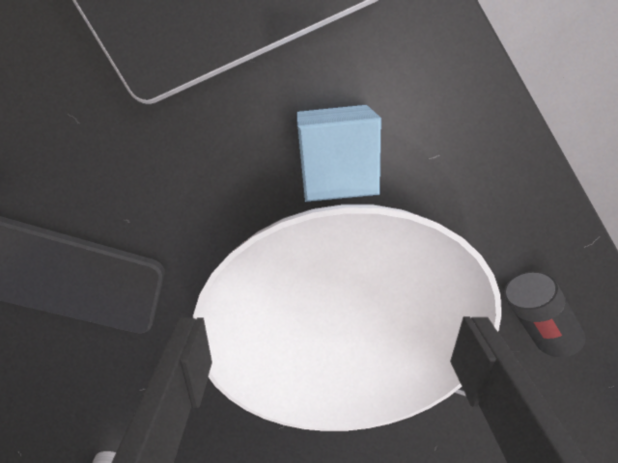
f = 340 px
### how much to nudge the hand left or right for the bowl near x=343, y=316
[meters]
Right: 0.022 meters.

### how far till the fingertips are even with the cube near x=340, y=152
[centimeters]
8.8 centimeters.

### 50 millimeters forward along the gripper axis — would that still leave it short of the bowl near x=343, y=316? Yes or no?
Yes.

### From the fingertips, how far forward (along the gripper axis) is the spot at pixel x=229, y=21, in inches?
4.5 inches.

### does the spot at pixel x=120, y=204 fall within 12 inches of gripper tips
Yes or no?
Yes.

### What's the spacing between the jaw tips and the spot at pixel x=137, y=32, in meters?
0.165 meters.

